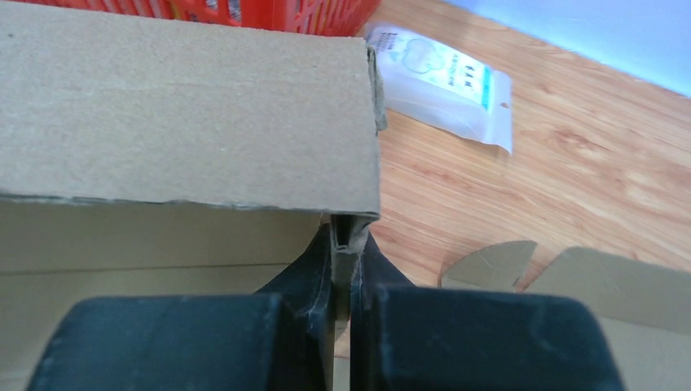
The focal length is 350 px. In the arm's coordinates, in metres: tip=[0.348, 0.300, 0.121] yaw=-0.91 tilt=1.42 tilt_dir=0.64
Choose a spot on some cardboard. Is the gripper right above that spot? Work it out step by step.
Cardboard: at (634, 292)
Where the gripper would land: (327, 235)
Error right in the image ≈ 0.229 m
Error up in the image ≈ 0.007 m (measured in the arm's xy plane; from this camera angle, the point appears below the landing spot)
Image right, in the arm's axes = (cos(yaw), sin(yaw)) = (cos(-0.91), sin(-0.91)) = (0.614, -0.790)
Image up, in the arm's axes = (-sin(yaw), cos(yaw)) = (0.790, 0.614)
Move = error right × image right + error up × image up = 0.229 × (0.614, -0.790) + 0.007 × (0.790, 0.614) = (0.146, -0.177) m
Goal = tip + move = (0.348, 0.300) + (0.146, -0.177) = (0.494, 0.123) m
Length of the move = √(0.146² + (-0.177)²) = 0.229 m
Lined up (within 0.02 m)? 0.229 ≥ 0.02, so no
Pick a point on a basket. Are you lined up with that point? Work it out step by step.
Basket: at (332, 18)
Where the gripper would land: (327, 235)
Error right in the image ≈ 0.002 m
Error up in the image ≈ 0.193 m
Image right, in the arm's axes = (cos(yaw), sin(yaw)) = (cos(-0.91), sin(-0.91)) = (0.614, -0.790)
Image up, in the arm's axes = (-sin(yaw), cos(yaw)) = (0.790, 0.614)
Move = error right × image right + error up × image up = 0.002 × (0.614, -0.790) + 0.193 × (0.790, 0.614) = (0.154, 0.117) m
Goal = tip + move = (0.348, 0.300) + (0.154, 0.117) = (0.502, 0.417) m
Length of the move = √(0.154² + 0.117²) = 0.193 m
Lined up (within 0.02 m)? 0.193 ≥ 0.02, so no
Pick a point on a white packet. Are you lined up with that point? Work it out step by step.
White packet: at (445, 89)
Where the gripper would land: (327, 235)
Error right in the image ≈ 0.105 m
Error up in the image ≈ 0.173 m
Image right, in the arm's axes = (cos(yaw), sin(yaw)) = (cos(-0.91), sin(-0.91)) = (0.614, -0.790)
Image up, in the arm's axes = (-sin(yaw), cos(yaw)) = (0.790, 0.614)
Move = error right × image right + error up × image up = 0.105 × (0.614, -0.790) + 0.173 × (0.790, 0.614) = (0.201, 0.023) m
Goal = tip + move = (0.348, 0.300) + (0.201, 0.023) = (0.549, 0.323) m
Length of the move = √(0.201² + 0.023²) = 0.202 m
Lined up (within 0.02 m)? 0.202 ≥ 0.02, so no
